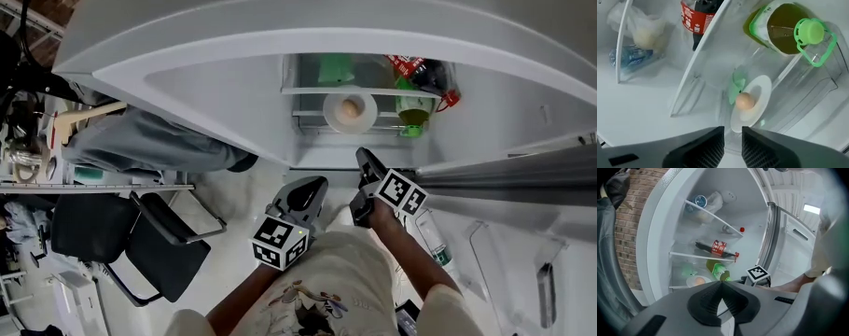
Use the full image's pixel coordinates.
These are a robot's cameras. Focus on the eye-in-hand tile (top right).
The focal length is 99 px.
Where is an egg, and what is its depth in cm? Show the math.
Pixel: (746, 102)
Endpoints: (735, 101), (755, 101)
Span in pixels = 755 - 735 = 20 px
Real span ~ 4.5 cm
Distance from the camera = focal length * real span / span in pixels = 99 * 4.5 / 20 = 22.3 cm
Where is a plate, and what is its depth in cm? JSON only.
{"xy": [763, 87], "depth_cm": 22.0}
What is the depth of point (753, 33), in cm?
22.2
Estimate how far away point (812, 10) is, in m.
0.137
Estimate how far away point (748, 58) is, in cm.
43.0
